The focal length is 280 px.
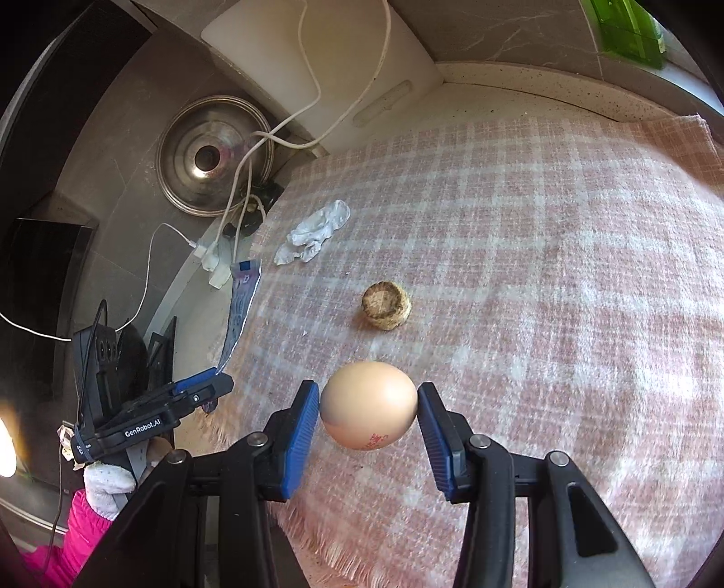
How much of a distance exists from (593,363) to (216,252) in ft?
2.00

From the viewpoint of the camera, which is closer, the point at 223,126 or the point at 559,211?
the point at 559,211

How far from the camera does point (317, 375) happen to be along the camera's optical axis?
25.5 centimetres

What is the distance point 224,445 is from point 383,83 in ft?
2.03

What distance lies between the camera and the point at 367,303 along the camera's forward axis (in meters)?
0.23

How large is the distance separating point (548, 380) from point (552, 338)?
27 mm

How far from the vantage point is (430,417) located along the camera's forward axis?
3.69 inches

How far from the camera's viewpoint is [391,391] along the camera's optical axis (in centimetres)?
10.5

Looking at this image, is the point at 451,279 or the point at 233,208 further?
the point at 233,208

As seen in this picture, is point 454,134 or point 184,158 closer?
point 454,134

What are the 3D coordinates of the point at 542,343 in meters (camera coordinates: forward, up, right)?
(0.145, -0.019, 0.109)

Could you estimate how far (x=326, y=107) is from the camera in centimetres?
35.9

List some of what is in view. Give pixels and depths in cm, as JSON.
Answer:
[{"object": "brown eggshell", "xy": [369, 404], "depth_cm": 10.2}, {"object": "crumpled white tissue", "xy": [316, 230], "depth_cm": 33.6}, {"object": "pink checked cloth", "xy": [543, 253], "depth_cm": 17.0}, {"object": "steel pot lid", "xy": [212, 155], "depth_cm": 48.2}]

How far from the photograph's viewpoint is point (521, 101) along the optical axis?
0.26m

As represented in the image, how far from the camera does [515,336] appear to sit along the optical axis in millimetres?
158

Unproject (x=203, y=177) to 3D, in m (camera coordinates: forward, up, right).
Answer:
(0.509, 0.314, -0.371)

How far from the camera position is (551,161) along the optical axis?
7.66 inches

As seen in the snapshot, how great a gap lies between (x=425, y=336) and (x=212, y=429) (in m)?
0.33
